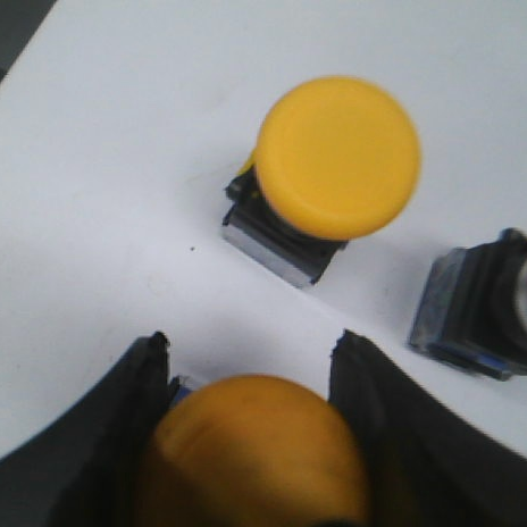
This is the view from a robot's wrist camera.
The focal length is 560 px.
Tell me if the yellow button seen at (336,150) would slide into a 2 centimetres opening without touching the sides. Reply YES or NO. NO
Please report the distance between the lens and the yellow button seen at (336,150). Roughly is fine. 13 centimetres
